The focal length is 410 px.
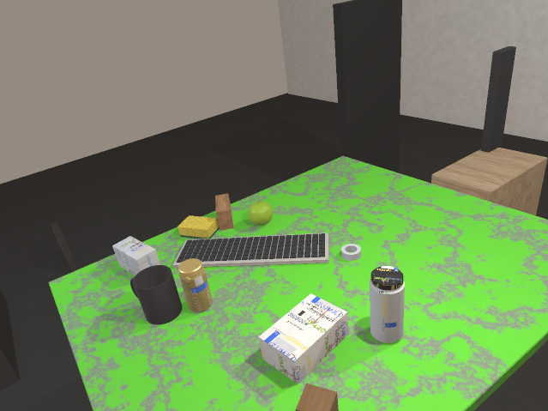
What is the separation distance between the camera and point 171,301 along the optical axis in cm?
94.5

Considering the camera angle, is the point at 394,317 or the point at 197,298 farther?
the point at 197,298

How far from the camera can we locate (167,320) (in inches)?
37.54

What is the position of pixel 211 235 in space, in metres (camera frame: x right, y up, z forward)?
(-0.196, -0.095, 1.275)

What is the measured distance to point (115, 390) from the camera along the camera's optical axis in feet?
2.622

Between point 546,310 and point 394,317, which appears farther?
point 546,310

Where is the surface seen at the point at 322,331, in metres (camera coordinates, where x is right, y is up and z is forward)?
(0.093, -0.243, 0.792)

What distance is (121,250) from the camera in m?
1.130

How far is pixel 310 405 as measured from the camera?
0.666 m

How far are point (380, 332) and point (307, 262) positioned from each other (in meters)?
0.316

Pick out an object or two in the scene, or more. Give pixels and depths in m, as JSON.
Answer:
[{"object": "block", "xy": [224, 212], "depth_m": 1.278}, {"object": "sponge", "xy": [198, 227], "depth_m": 1.260}, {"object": "jar", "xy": [387, 304], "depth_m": 0.776}, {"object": "mug", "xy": [159, 298], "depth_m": 0.921}]

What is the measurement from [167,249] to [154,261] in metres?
0.124

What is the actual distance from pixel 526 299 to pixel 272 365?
1.812 ft

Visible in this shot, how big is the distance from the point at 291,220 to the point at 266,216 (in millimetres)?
90

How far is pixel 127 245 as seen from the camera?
3.774 ft

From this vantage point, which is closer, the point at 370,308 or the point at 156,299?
the point at 370,308

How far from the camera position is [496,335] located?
81.7cm

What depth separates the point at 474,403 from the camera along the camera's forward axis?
704 millimetres
